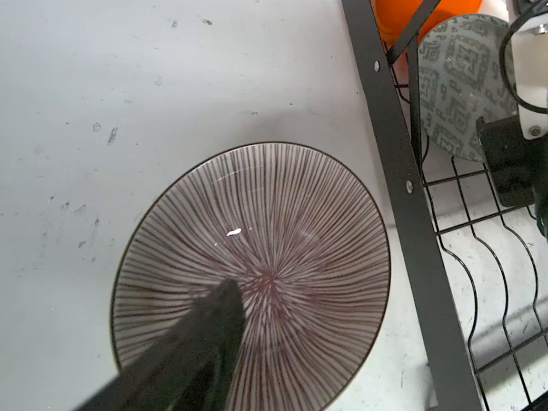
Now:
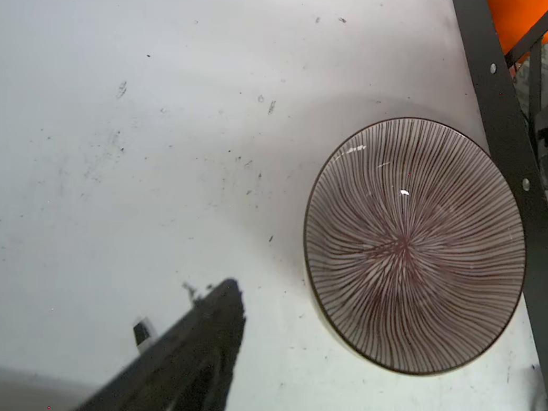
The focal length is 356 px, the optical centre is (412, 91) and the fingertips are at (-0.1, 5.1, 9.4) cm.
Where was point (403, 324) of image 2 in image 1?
[263, 374]
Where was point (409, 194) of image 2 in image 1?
[275, 223]
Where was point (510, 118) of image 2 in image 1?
[393, 120]
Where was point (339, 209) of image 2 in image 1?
[177, 254]
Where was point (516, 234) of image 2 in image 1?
[381, 255]
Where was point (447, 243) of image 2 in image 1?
[319, 268]
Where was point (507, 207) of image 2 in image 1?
[372, 226]
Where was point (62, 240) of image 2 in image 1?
out of view
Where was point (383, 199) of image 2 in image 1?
[244, 233]
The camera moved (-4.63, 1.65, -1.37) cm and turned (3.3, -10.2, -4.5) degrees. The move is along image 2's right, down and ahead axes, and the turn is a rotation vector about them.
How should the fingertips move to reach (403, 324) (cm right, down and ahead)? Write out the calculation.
In image 1: (263, 374)
Lens distortion: small
With the camera's turn undone = (263, 374) rotated by (-3.3, 10.2, 4.5) degrees = (306, 380)
Parallax in x = 306 - 403 = -97 px
Pixels from centre = 306 - 412 = -106 px
Depth = (focal length * move right - pixels from centre * move ahead) / parallax = (356 * (-4.63) - (-106) * (-1.37)) / (-97) = (-1648.28 - 145.22) / (-97) = -1793.5 / (-97) = 18.5 cm
Right of the camera ≈ -0.5 cm
Down from the camera ≈ 11.3 cm
From the fingertips = (right, down, depth) - fingertips = (-0.5, 11.3, 18.5) - (-0.1, 5.1, 9.4) = (-0.4, 6.2, 9.1) cm
Is that point where the fingertips would close? no
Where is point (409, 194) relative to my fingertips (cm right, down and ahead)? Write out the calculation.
In image 1: (275, 223)
Lens distortion: small
With the camera's turn undone = (275, 223) rotated by (-3.3, 10.2, 4.5) degrees = (331, 231)
Parallax in x = 331 - 409 = -78 px
Pixels from centre = 331 - 412 = -81 px
Depth = (focal length * move right - pixels from centre * move ahead) / parallax = (356 * (-4.63) - (-81) * (-1.37)) / (-78) = (-1648.28 - 110.97) / (-78) = -1759.25 / (-78) = 22.6 cm
Right of the camera ≈ -0.2 cm
Down from the camera ≈ 6.2 cm
From the fingertips = (right, down, depth) - fingertips = (-0.2, 6.2, 22.6) - (-0.1, 5.1, 9.4) = (-0.1, 1.1, 13.2) cm
Is that point where the fingertips would close? no
